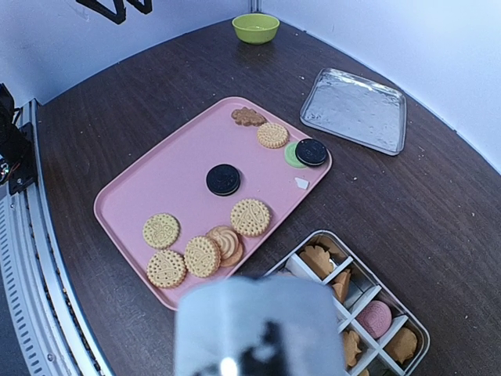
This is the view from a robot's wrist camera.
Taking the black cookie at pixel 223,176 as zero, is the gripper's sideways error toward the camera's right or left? right
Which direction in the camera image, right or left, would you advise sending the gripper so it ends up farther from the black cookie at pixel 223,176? right
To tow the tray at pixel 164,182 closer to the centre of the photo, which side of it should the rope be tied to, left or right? right
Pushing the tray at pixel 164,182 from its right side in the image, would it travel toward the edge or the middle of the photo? the edge
